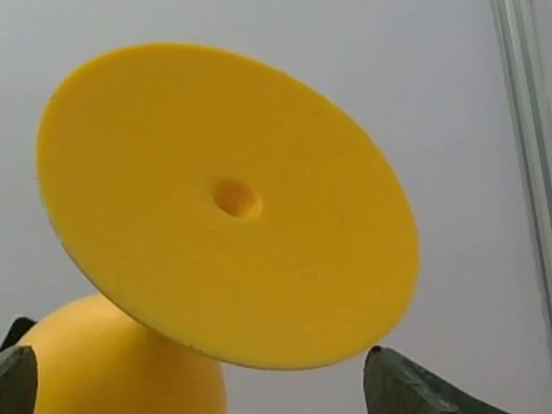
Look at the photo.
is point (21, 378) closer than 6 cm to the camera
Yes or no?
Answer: No
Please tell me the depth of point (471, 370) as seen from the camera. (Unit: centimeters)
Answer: I'd say 78.3 cm.
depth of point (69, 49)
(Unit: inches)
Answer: That's 30.1 in.
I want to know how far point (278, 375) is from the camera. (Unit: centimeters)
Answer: The depth is 73.8 cm.
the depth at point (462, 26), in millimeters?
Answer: Looks like 842 mm.
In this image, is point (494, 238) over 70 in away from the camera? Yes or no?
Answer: No
